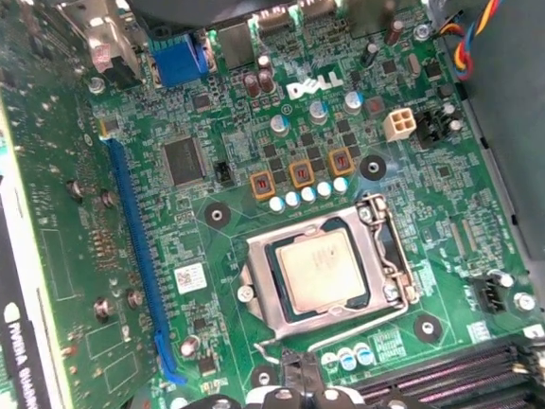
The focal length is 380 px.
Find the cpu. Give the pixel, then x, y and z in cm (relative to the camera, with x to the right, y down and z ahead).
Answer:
[321, 268], at (2.1, 2.8, 16.2)

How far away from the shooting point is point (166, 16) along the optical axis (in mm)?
120

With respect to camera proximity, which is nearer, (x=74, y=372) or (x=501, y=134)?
(x=74, y=372)

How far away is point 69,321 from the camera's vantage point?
104mm

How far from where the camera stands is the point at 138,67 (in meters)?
0.182

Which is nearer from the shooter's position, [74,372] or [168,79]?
[74,372]

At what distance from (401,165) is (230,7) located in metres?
0.099

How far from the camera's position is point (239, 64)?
180 mm

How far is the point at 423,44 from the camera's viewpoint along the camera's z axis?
18.1 centimetres

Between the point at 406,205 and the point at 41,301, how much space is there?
14.5cm

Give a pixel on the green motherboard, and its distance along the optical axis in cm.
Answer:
(416, 170), 17.2 cm

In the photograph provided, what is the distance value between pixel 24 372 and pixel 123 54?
129 mm

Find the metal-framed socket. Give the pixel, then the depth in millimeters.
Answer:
[255, 308], 165 millimeters

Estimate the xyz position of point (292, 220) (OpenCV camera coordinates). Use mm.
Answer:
(9, 7, 171)

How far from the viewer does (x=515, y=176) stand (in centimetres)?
16.9

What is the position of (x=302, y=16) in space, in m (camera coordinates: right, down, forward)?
(0.014, -0.091, 0.182)

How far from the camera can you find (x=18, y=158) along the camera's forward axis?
10.5 cm

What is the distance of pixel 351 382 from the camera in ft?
0.521

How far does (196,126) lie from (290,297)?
9.1 cm

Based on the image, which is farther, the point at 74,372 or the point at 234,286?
the point at 234,286
